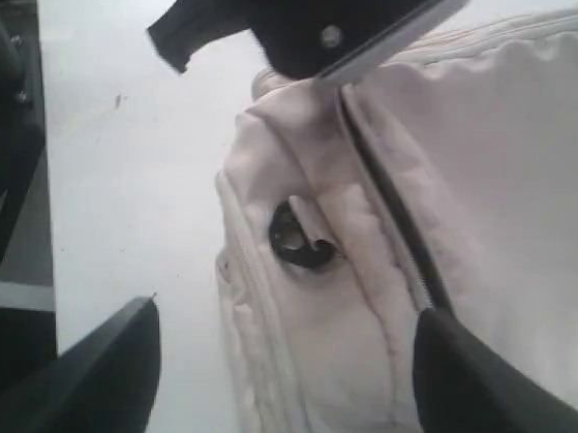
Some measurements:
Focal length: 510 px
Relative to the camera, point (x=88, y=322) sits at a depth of 410 millimetres.
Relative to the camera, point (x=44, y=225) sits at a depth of 450 millimetres.
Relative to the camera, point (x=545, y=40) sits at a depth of 343 millimetres.
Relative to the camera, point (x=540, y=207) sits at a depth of 332 millimetres.
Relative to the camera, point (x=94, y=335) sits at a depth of 96 millimetres.
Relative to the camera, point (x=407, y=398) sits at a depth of 250 millimetres.
